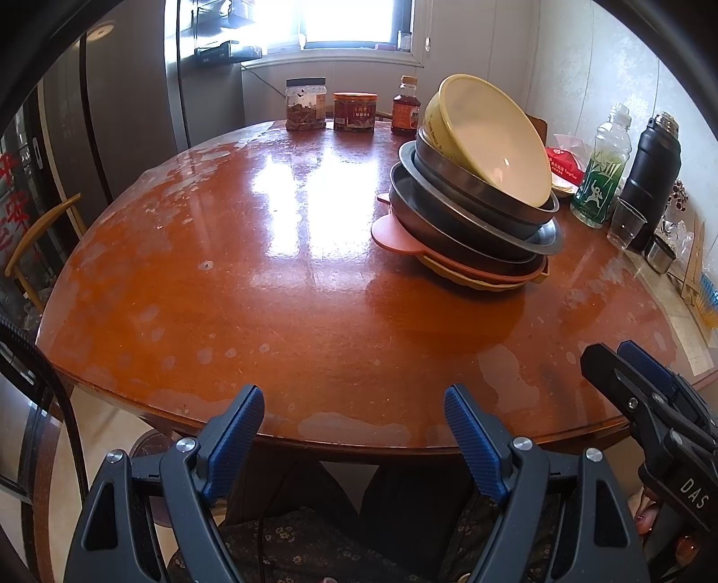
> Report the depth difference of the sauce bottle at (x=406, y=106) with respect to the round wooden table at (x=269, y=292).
29.0cm
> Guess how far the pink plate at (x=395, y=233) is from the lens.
17.7cm
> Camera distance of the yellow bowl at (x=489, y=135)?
17.7cm
